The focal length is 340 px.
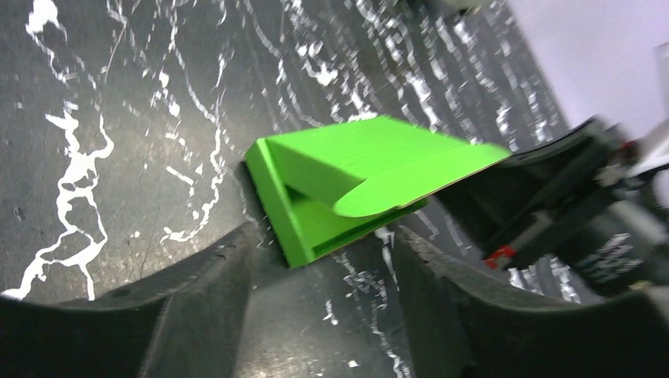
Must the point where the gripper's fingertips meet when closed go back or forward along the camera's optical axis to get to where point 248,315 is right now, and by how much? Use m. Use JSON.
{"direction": "forward", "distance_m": 0.044}

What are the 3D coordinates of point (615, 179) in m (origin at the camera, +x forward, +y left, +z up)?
(0.167, -0.142, 0.006)

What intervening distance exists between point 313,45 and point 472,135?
219 millimetres

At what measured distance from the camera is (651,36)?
0.54 meters

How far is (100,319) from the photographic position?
0.05 meters

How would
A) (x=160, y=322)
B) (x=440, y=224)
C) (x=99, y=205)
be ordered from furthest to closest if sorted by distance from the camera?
(x=440, y=224) → (x=99, y=205) → (x=160, y=322)

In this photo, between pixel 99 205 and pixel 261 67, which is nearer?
pixel 99 205

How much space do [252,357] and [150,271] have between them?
0.236 ft

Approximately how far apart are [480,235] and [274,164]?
0.15 m

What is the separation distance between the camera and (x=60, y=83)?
182 millimetres

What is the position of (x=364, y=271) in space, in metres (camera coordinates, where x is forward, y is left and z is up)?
(0.248, -0.026, -0.058)

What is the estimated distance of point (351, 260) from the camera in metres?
0.24

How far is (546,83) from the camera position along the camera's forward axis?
616 millimetres

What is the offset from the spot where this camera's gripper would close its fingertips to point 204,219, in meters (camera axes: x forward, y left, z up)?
(0.050, 0.070, 0.002)

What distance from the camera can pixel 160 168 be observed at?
0.641ft

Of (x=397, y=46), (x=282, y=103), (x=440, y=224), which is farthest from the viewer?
(x=397, y=46)

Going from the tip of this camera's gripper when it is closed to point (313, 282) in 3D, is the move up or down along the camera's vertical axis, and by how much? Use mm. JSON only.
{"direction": "down", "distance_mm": 41}

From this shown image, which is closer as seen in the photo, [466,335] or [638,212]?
[466,335]

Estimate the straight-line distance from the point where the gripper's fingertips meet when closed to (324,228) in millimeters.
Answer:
86

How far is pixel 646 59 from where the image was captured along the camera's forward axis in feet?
1.77

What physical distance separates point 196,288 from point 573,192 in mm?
206

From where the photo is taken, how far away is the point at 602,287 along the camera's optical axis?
0.20m

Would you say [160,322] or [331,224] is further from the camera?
[331,224]

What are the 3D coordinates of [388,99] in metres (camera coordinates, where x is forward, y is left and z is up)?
(0.337, -0.059, 0.092)

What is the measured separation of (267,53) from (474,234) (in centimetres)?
20.9

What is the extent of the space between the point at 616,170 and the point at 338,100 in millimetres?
199

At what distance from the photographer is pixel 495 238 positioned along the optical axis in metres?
0.23
